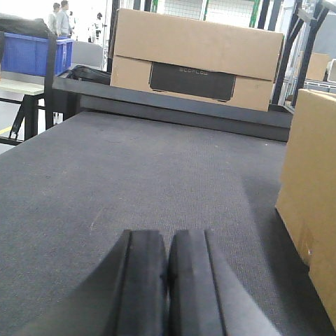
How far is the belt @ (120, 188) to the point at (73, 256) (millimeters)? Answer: 195
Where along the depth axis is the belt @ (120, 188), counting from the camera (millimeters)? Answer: 557
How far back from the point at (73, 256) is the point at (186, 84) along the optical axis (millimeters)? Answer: 675
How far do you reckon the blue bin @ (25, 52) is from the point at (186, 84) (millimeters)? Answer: 824
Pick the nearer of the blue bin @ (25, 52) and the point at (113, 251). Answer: point at (113, 251)
